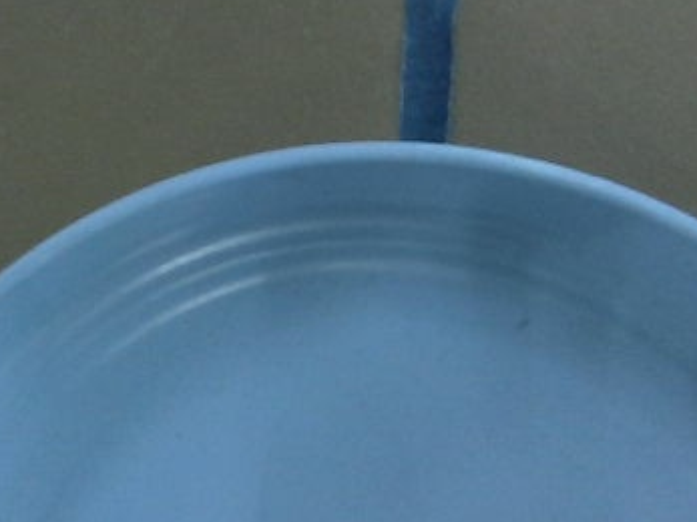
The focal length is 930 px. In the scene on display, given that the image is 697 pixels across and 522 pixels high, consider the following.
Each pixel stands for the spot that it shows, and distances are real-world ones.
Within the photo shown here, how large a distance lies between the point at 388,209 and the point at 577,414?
50 millimetres

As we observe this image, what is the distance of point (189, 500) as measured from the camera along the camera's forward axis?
172 mm

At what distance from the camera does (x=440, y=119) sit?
0.569ft

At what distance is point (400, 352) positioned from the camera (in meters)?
0.170

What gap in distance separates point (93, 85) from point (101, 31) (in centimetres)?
1.1

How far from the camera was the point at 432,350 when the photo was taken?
6.71 inches

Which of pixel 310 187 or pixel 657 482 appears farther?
pixel 657 482

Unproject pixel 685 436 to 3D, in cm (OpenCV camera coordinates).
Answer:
(5.8, 3.0, 17.2)

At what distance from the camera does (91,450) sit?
0.549 feet

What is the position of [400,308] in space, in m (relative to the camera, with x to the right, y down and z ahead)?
(0.009, 0.008, 0.169)

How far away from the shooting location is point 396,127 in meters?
0.174

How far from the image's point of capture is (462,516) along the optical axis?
0.174 meters

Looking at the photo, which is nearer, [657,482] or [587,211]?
[587,211]

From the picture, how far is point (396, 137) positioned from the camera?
17.4 centimetres

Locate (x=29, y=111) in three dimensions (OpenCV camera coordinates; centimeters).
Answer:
(-6.1, -2.9, 17.2)

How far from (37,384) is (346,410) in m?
0.055

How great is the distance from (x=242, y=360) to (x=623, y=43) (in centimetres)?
9.0

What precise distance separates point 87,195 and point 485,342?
0.078 meters

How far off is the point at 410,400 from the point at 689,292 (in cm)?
5.0

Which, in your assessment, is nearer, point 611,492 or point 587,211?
point 587,211

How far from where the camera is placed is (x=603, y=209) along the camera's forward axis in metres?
0.152
